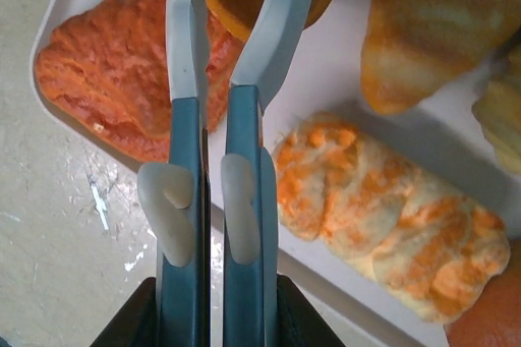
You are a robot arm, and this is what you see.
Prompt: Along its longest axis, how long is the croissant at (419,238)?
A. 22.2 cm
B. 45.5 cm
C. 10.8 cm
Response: C. 10.8 cm

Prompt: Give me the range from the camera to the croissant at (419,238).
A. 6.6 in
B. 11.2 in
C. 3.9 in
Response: A. 6.6 in

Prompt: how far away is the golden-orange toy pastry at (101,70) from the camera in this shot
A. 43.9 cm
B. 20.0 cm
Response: B. 20.0 cm

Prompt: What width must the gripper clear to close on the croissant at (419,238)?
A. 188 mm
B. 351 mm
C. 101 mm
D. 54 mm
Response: D. 54 mm

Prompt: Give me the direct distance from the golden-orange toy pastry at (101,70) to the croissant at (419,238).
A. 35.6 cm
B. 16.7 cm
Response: B. 16.7 cm

